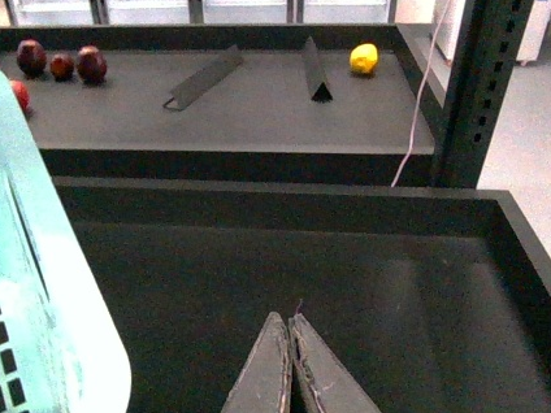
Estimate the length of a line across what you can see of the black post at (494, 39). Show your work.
Physical span ≈ 7.3 cm
Endpoints: (461, 29), (518, 47)
Span in the image = √((518 - 461)² + (47 - 29)²) = 60 px
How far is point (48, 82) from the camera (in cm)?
130.6
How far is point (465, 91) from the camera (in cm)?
70.1
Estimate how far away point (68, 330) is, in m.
0.207
